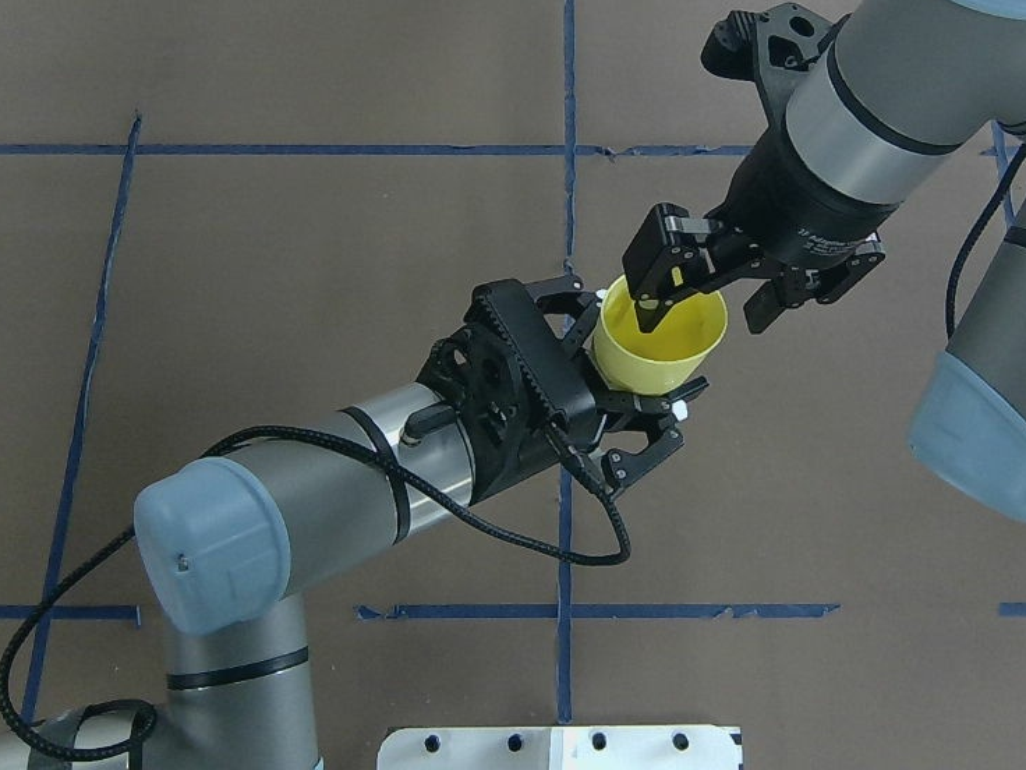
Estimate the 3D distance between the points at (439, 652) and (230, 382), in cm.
28.2
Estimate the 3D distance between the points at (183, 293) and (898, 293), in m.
0.623
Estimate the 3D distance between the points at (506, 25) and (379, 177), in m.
0.196
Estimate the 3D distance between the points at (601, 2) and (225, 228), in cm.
41.3
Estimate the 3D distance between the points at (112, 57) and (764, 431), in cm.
69.9
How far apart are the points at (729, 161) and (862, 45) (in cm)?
48.1
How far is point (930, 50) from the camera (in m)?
0.387
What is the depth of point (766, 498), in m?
0.787
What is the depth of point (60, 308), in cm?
83.6
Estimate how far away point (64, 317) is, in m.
0.833
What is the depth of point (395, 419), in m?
0.494
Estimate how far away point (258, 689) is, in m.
0.513
